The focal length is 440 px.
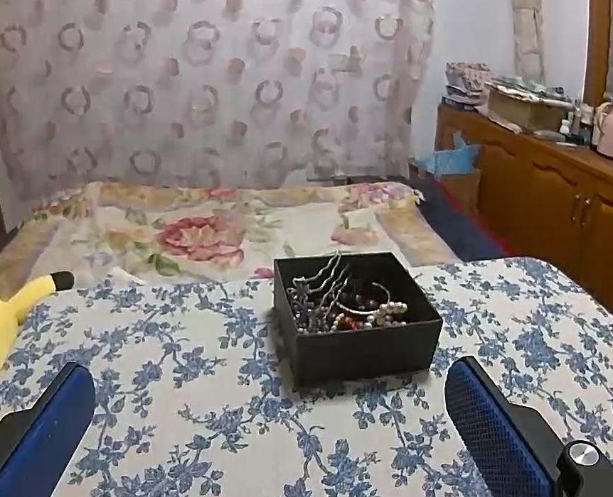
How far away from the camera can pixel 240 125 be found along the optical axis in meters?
2.137

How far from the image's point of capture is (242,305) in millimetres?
466

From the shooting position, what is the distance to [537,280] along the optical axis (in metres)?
0.535

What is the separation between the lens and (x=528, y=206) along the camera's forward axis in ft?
5.612

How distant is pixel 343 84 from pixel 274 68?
0.368 metres

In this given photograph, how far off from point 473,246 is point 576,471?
1.280 m

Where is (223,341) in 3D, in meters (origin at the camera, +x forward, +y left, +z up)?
(0.409, 0.079, -0.090)

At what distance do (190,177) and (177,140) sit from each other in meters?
0.209

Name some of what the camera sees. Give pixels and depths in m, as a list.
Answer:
- black open box (363, 347): 0.352 m
- floral cover (229, 226): 1.313 m

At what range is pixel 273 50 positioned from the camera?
2009 mm

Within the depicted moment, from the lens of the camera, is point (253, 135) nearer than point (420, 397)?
No

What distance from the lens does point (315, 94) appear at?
215.3 centimetres

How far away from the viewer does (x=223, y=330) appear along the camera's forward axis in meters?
0.426

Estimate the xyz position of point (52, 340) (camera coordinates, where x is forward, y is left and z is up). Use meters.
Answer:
(0.383, 0.256, -0.095)

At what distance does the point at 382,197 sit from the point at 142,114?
1.253 metres

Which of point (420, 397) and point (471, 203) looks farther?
point (471, 203)

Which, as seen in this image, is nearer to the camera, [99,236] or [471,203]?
[99,236]

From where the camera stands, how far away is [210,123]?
209.6 centimetres
